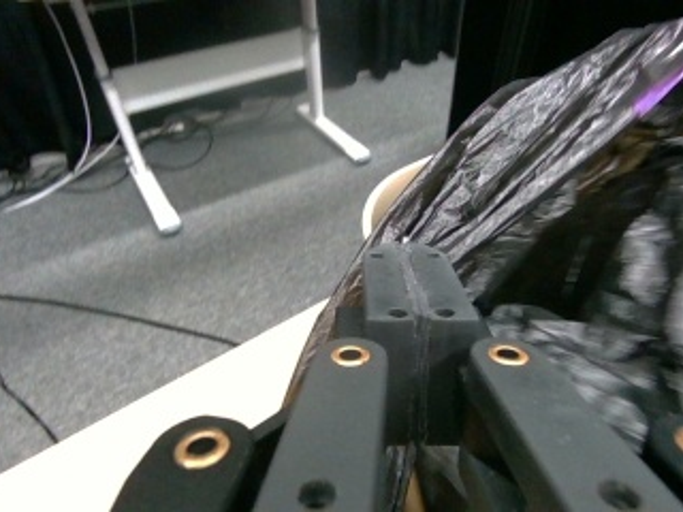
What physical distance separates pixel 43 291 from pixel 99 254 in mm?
181

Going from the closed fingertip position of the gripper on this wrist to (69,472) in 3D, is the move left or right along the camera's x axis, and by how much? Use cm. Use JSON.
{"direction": "left", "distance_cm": 23.6}

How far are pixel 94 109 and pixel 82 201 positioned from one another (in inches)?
13.37

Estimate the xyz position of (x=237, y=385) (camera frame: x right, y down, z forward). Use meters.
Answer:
(-0.097, 0.121, 0.437)

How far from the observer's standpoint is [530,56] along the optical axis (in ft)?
4.21

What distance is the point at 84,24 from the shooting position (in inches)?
53.41

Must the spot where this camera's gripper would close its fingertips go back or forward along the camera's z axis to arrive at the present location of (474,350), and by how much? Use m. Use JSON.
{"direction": "back", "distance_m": 0.038}

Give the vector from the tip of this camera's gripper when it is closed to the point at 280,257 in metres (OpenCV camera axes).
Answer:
(-0.199, -0.004, 1.322)

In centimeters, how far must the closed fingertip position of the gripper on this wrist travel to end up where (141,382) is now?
117.9

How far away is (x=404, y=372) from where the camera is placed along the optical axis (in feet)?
0.27

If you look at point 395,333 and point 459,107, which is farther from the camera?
point 459,107

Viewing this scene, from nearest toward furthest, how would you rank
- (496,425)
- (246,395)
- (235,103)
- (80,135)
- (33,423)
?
(496,425)
(246,395)
(33,423)
(80,135)
(235,103)

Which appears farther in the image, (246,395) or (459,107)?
(459,107)

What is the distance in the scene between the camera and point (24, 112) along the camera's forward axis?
1.67 meters

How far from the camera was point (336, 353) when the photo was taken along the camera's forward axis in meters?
0.07

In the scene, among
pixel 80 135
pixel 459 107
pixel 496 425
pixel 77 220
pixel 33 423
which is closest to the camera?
pixel 496 425

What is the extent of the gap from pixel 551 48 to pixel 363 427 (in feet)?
4.82

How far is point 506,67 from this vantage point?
1.31 meters

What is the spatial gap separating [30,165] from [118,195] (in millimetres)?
423

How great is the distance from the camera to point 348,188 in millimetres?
1675

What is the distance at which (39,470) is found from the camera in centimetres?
38.6

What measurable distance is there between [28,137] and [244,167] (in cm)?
79.3

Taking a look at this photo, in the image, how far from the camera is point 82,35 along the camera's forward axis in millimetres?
1379

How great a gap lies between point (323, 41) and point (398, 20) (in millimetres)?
422

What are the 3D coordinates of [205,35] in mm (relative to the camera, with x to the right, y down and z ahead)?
(-512, -837, 1766)

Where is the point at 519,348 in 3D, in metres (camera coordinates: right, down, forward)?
(0.029, 0.015, 0.075)
